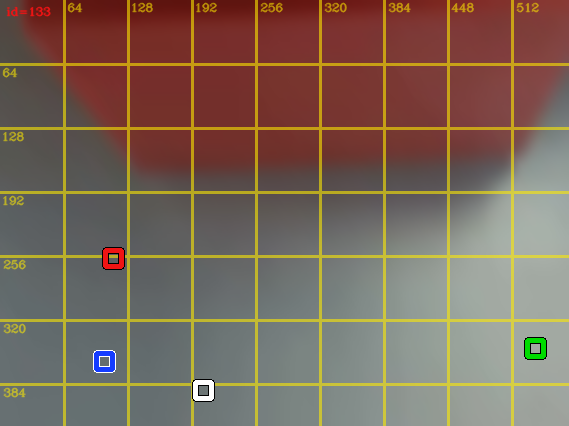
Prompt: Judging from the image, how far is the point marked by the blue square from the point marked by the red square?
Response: about 13 millimetres

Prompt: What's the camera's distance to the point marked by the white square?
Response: about 118 millimetres

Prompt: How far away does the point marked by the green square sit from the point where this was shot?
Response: about 113 millimetres

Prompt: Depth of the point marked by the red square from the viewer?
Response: about 121 millimetres

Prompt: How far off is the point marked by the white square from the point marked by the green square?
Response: about 42 millimetres

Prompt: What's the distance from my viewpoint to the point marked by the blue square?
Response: about 120 millimetres

